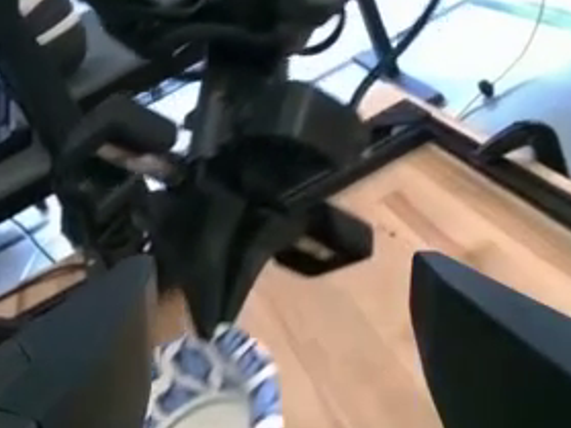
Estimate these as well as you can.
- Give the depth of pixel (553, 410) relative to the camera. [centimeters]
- 7.1 cm
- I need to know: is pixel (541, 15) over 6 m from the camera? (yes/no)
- No
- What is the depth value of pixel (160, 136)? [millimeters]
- 367 mm
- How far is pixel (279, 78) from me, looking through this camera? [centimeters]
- 38.7 cm
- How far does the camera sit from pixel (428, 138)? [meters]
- 0.758 m
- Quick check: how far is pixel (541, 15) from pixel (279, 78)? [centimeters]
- 269.6 cm
